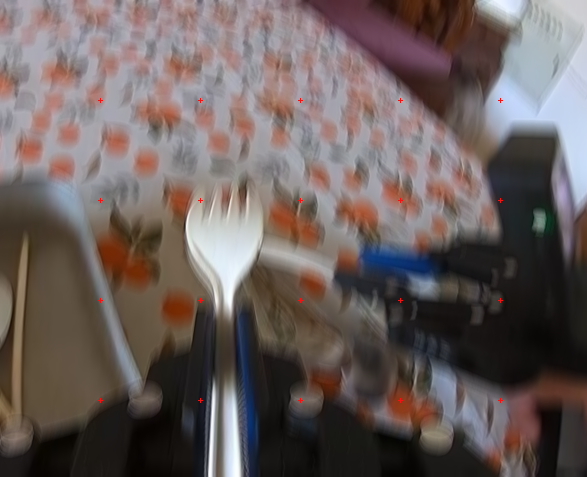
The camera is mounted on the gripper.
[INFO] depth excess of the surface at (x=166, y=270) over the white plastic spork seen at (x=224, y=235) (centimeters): 12.7
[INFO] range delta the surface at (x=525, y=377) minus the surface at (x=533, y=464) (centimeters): -9.8
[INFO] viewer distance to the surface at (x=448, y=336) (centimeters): 18.7
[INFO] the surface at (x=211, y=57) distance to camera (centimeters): 48.2
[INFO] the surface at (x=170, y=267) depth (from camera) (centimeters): 27.1
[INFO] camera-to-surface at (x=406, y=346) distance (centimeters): 20.1
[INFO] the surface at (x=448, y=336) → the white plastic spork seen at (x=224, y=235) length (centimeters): 11.9
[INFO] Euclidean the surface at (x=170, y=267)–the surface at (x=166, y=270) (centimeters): 0.4
